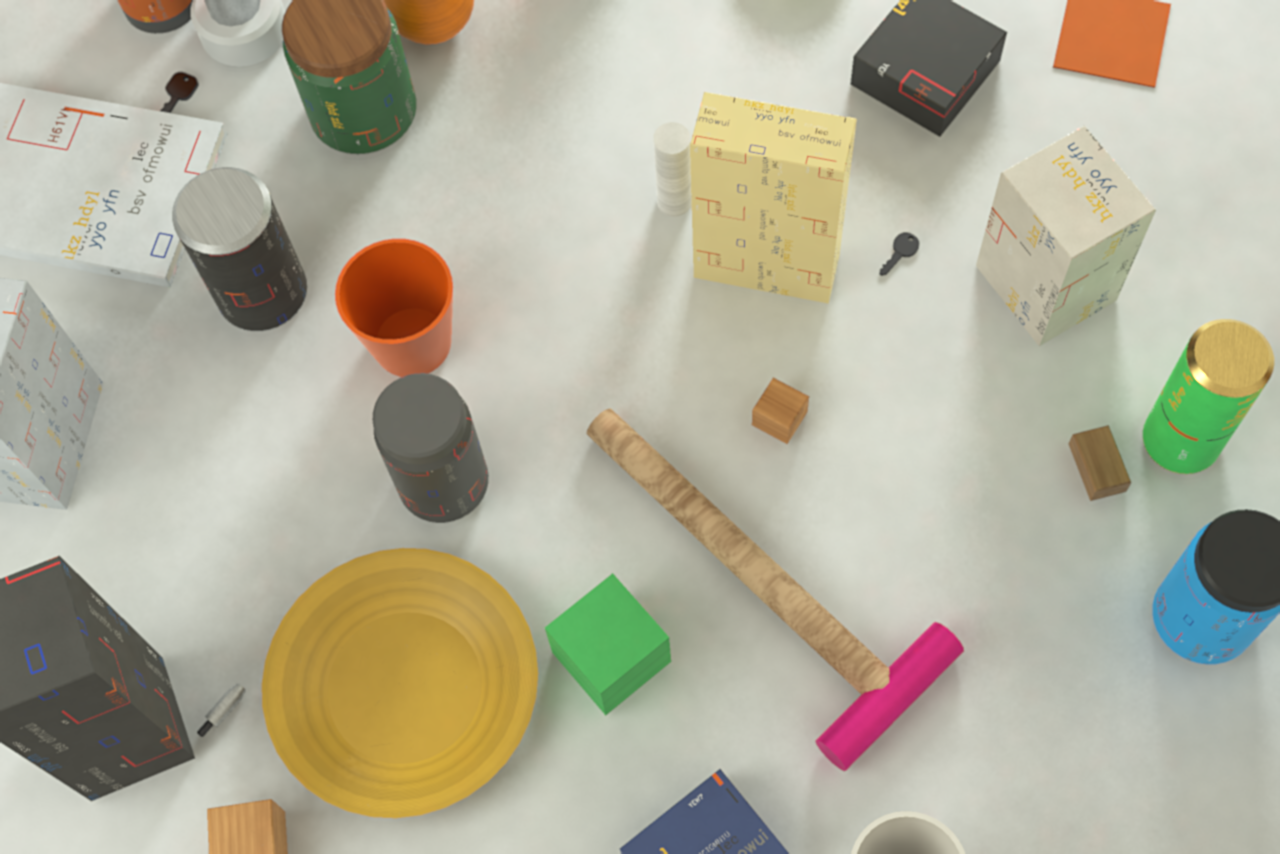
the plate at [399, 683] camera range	46.2 in
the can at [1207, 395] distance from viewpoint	43.4 in
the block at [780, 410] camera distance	47.8 in
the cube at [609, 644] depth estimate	44.3 in
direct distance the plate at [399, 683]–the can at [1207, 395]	21.3 in
